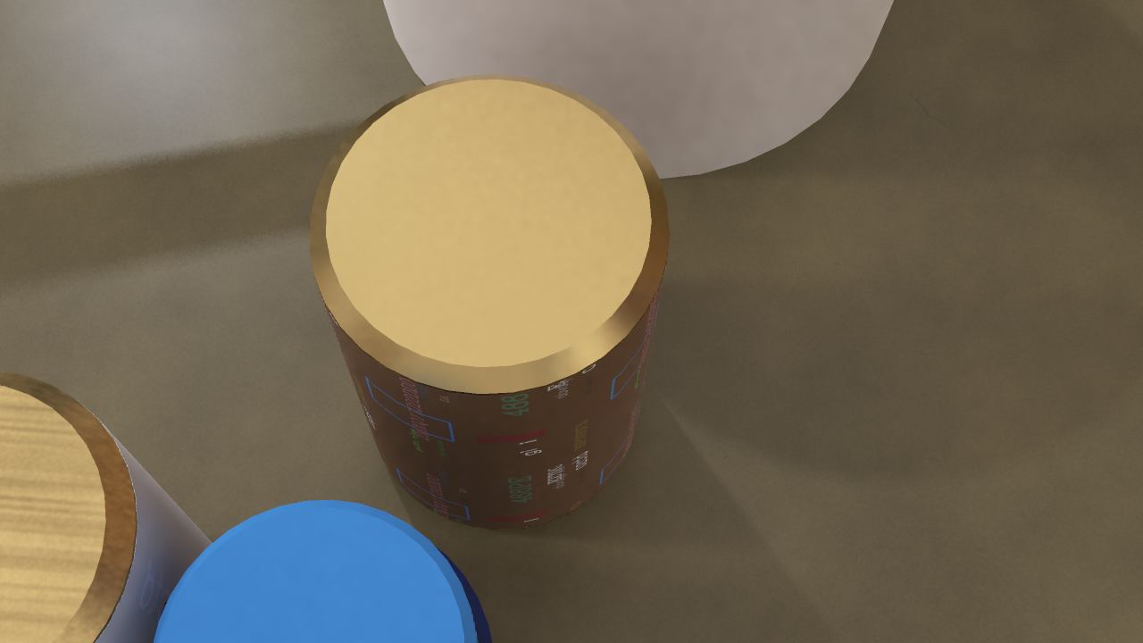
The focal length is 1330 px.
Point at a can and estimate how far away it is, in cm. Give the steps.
Pixel: (494, 292)
Endpoints: (344, 356), (669, 236)
Span in pixels = √((669 - 344)² + (356 - 236)²) = 346 px
Actual span ≈ 7.1 cm
Distance from the camera = focal length · actual span / span in pixels = 1330 · 7.1 / 346 = 27.3 cm
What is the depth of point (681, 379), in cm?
37.5
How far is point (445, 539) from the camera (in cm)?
35.5
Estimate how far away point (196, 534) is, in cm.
29.3
